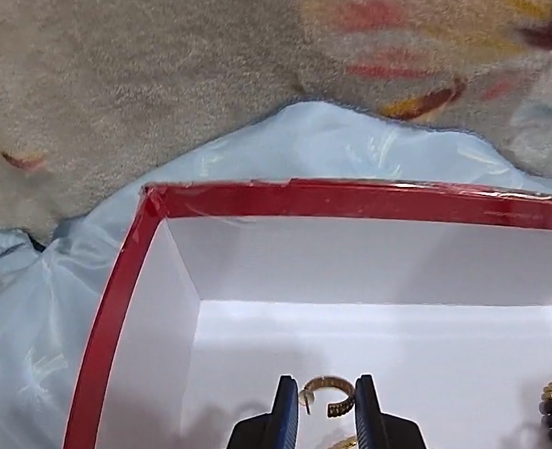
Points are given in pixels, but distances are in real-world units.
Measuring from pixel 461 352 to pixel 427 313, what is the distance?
0.098ft

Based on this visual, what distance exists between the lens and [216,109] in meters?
0.23

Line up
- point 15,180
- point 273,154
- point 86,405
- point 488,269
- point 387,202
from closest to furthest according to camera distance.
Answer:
point 86,405
point 387,202
point 488,269
point 273,154
point 15,180

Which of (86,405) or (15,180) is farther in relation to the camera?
(15,180)

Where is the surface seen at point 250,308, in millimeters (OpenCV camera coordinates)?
(-15, 47, 222)

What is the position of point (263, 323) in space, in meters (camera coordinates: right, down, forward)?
(-0.007, 0.055, 0.216)

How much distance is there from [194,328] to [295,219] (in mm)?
91

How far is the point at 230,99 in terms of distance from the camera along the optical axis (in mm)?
222

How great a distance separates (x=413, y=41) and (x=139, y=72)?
5.68 inches

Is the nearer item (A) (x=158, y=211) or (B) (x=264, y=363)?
(A) (x=158, y=211)

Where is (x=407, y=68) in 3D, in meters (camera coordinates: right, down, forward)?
(0.068, -0.086, 0.196)

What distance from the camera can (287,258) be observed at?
0.629 feet

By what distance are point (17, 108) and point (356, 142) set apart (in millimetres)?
207

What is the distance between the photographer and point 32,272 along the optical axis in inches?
9.47

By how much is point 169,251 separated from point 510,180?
20.8cm

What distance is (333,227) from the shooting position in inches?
6.84

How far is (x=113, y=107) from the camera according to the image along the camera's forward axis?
0.22 meters

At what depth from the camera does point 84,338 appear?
209mm

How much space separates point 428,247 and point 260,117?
12.3 cm

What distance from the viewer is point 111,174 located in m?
0.25

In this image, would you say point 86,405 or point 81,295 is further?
point 81,295

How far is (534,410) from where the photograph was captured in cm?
16.3

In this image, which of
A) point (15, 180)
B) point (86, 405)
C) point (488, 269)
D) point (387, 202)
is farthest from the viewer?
point (15, 180)
